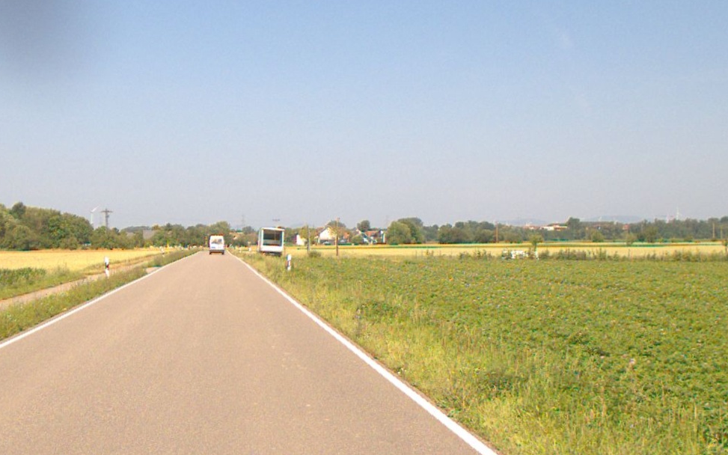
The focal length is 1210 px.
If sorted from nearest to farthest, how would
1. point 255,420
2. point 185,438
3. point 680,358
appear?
point 185,438, point 255,420, point 680,358

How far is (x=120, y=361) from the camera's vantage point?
15551mm

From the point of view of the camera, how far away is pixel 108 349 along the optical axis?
1759 centimetres

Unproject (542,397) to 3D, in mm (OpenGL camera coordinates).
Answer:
(1512, -1386, -10535)

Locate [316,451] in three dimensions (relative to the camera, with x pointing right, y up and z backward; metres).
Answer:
(-0.35, -1.57, -8.91)

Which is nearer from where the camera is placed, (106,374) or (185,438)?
(185,438)

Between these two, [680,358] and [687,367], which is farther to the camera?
[680,358]

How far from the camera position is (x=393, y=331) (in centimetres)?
1880

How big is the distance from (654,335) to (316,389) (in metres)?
10.6

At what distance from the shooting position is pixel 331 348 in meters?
17.7

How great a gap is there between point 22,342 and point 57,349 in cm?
212

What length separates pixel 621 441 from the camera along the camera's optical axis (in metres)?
8.65

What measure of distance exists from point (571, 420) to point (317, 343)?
9311 mm

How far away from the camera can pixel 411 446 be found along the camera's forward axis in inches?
365

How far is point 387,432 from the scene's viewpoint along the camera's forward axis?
9.90 meters

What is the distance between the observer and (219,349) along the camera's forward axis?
1710 cm

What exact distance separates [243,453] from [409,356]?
22.2ft

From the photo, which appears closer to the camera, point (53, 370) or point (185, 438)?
point (185, 438)

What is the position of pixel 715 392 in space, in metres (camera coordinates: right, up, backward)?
(3.79, -1.71, -13.54)

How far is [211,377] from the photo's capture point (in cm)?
1349

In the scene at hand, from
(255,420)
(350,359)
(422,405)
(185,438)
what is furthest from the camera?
(350,359)

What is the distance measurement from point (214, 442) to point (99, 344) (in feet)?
31.5

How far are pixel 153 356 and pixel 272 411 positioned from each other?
18.2ft
